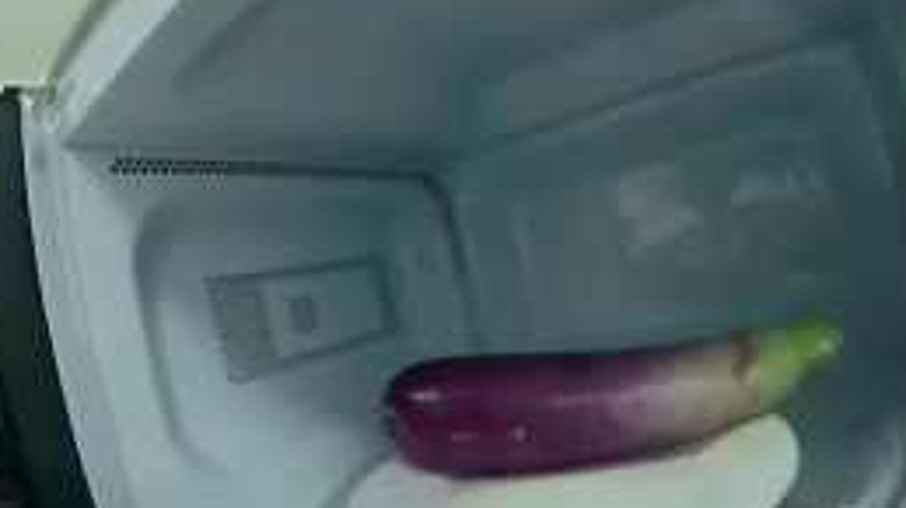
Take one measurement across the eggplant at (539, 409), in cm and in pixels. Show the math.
Physical size ≈ 14.1 cm
Opposite edges: (387, 424), (791, 386)
Apparent size = √((791 - 387)² + (424 - 386)²) = 406 px
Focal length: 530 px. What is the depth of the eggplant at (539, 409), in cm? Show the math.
Distance = focal length · physical size / apparent size = 530 · 14.1 / 406 = 18.4 cm
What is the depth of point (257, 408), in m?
0.246
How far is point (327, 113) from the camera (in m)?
0.224
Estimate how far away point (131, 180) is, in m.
0.191
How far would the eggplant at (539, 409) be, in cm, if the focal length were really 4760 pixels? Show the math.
Distance = focal length · physical size / apparent size = 4760 · 14.1 / 406 = 165.3 cm
